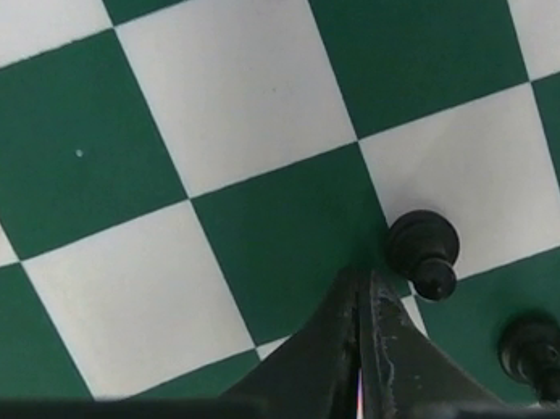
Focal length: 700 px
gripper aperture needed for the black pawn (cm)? About 1.5 cm across.
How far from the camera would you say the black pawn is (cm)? Somewhere near 14.5 cm.
